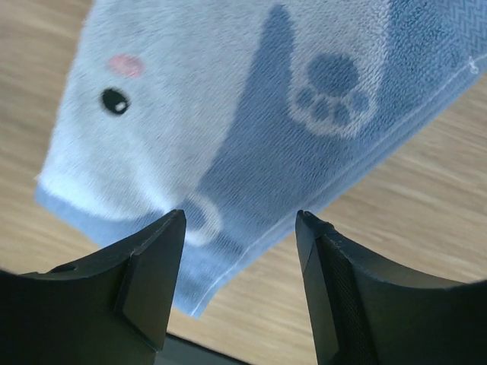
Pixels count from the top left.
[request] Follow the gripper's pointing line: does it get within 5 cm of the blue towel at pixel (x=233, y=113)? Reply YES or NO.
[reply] YES
